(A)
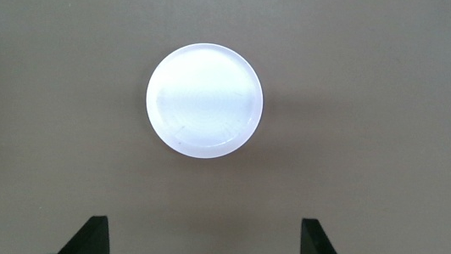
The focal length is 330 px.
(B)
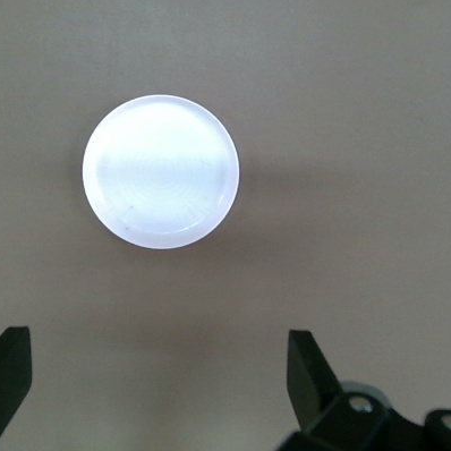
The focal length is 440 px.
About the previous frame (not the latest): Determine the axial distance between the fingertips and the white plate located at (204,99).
0.372 meters

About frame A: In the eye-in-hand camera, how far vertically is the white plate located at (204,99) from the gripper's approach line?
0.028 meters up

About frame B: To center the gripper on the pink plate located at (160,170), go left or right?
Left

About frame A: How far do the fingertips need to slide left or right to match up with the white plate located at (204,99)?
0.025 meters to the left

